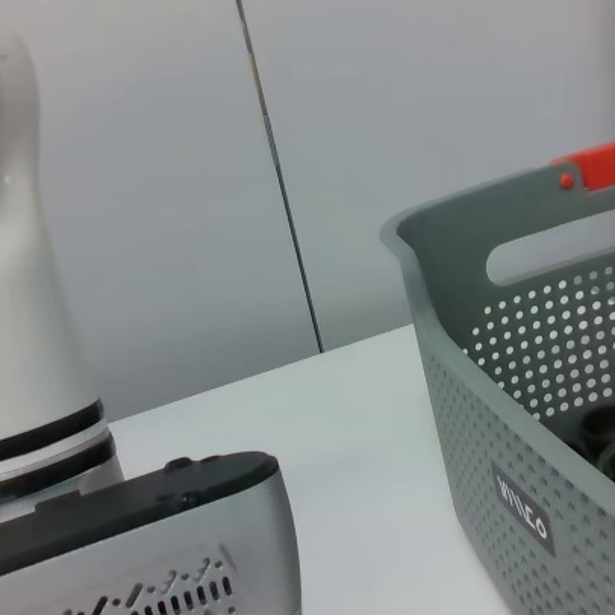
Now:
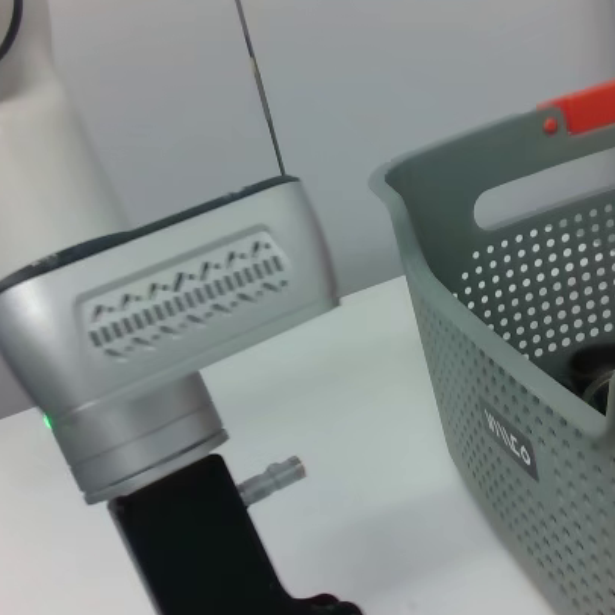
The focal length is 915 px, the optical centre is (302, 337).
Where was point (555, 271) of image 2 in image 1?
[568, 329]
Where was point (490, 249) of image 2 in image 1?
[502, 304]
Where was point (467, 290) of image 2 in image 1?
[477, 346]
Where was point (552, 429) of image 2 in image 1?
[571, 504]
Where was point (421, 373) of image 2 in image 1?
[428, 428]
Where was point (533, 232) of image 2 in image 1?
[547, 288]
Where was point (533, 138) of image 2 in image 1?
[549, 193]
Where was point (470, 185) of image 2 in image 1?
[483, 239]
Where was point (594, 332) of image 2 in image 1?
[607, 392]
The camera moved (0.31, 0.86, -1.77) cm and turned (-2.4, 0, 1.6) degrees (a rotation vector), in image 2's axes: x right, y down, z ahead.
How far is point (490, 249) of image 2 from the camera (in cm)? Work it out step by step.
Same point in image 1: (502, 304)
Lens distortion: small
Without the rotation = (502, 304) rotated by (2.4, 0, -1.6) degrees = (501, 260)
Parallax in x = 501 - 490 = 11 px
Pixels from centre = 501 - 302 = 199 px
Depth = (focal length · move right - pixels from centre · move ahead) / parallax = (915 · 0.31 - 199 · (-1.77)) / 11 = (283.65 - (-352.23)) / 11 = 635.88 / 11 = 57.8 cm
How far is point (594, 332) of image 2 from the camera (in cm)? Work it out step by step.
Same point in image 1: (607, 392)
Lens distortion: small
Without the rotation = (607, 392) rotated by (2.4, 0, -1.6) degrees = (607, 345)
Parallax in x = 607 - 594 = 13 px
Pixels from centre = 607 - 302 = 305 px
Depth = (focal length · move right - pixels from centre · move ahead) / parallax = (915 · 0.31 - 305 · (-1.77)) / 13 = (283.65 - (-539.85)) / 13 = 823.5 / 13 = 63.3 cm
